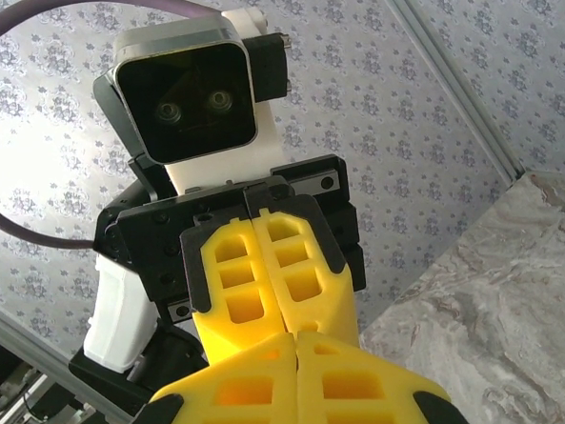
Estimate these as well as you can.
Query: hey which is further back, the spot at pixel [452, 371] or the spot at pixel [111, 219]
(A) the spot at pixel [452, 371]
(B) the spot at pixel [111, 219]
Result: A
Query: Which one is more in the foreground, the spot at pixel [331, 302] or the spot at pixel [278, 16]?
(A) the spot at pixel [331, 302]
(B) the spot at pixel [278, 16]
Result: A
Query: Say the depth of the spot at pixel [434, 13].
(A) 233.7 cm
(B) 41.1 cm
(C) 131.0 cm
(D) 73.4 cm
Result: D
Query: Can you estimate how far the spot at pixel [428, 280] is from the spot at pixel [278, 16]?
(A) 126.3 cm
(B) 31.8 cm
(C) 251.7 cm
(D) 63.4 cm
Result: D
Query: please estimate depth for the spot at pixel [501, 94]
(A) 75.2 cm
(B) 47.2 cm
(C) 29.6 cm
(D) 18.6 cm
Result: A
